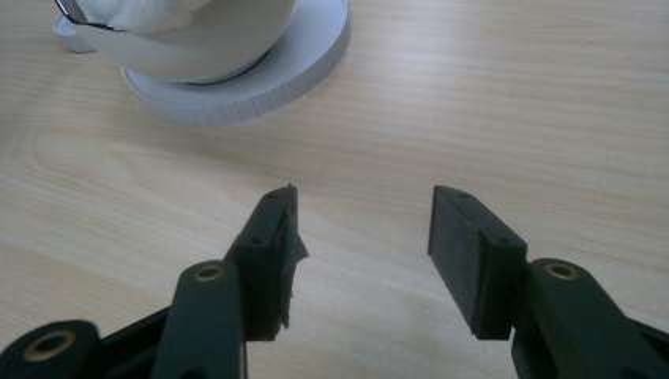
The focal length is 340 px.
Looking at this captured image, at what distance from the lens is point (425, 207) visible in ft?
0.55

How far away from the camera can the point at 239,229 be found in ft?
0.57

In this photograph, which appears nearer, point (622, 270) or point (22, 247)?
point (622, 270)

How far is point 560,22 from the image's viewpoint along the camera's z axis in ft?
0.72

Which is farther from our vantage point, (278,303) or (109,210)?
(109,210)

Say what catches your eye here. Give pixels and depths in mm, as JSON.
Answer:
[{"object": "bare desk", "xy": [512, 95], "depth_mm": 194}]

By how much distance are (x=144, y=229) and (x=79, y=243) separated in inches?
1.44

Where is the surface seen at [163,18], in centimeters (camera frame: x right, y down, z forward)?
(-7.0, -7.1, 14.1)

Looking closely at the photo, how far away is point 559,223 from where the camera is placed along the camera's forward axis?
0.15m

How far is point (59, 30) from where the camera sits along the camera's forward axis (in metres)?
0.28

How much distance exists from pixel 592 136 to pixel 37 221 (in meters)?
0.31

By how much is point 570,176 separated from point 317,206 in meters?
0.12

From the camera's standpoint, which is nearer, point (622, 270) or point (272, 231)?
point (272, 231)

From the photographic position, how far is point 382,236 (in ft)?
0.53

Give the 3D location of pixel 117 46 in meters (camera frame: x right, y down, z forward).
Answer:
(-0.108, -0.071, 0.170)

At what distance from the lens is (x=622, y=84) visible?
18.7 centimetres

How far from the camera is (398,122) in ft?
0.64

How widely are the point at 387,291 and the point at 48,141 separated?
0.25 meters
